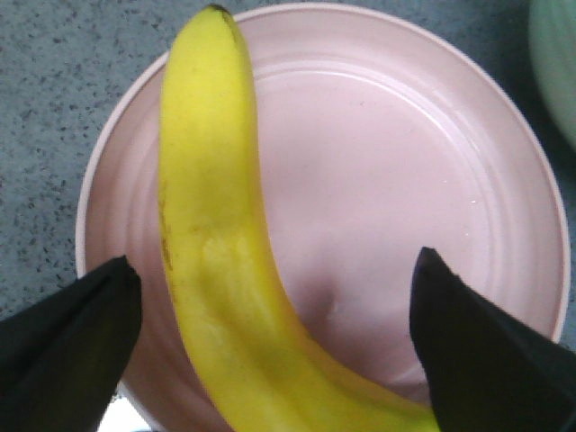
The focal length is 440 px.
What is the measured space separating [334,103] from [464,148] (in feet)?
0.217

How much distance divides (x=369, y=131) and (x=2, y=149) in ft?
0.535

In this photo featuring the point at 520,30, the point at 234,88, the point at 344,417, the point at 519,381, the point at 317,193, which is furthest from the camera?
the point at 520,30

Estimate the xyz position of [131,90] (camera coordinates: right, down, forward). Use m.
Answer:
(-0.062, -0.042, 0.176)

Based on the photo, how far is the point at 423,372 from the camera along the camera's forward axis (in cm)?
18.8

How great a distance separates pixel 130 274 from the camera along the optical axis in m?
0.097

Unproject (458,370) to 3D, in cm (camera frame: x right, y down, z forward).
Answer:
(3.4, 3.5, 8.9)

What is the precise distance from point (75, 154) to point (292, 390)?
13.6cm

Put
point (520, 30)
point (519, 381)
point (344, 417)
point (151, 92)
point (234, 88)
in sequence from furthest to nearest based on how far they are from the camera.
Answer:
1. point (520, 30)
2. point (151, 92)
3. point (234, 88)
4. point (344, 417)
5. point (519, 381)

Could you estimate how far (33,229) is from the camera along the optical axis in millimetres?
185

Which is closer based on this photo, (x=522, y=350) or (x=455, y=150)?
(x=522, y=350)

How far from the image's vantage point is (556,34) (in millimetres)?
175

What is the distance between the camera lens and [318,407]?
13.2 centimetres

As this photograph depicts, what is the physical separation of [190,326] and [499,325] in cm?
9.3

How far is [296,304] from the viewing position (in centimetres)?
18.9

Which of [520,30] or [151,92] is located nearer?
[151,92]

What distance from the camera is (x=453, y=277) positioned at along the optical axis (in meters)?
0.095

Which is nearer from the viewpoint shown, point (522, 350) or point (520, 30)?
point (522, 350)

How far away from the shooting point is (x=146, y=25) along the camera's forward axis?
0.214 meters

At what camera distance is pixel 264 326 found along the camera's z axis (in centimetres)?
13.7

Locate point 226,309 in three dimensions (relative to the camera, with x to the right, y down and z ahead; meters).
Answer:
(-0.019, 0.035, 0.137)

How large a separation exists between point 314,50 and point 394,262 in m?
0.102

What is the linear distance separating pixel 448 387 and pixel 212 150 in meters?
0.100
